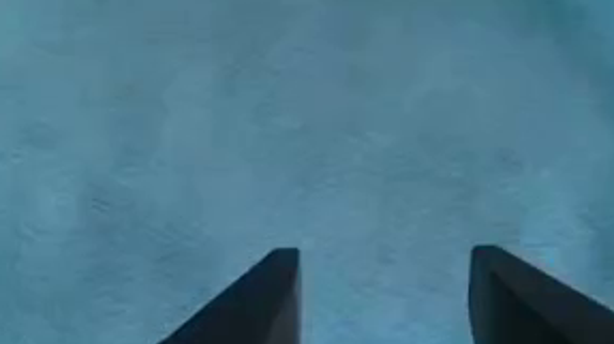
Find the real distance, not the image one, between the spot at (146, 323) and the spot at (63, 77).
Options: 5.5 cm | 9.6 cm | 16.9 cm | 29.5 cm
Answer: 5.5 cm
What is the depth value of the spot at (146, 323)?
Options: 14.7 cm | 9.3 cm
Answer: 14.7 cm
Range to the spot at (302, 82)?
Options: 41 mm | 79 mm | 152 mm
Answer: 152 mm
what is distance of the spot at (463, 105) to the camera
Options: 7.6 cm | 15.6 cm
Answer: 15.6 cm
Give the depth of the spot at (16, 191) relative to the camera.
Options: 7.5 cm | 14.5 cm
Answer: 14.5 cm
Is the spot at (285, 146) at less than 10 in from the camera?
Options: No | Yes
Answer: Yes
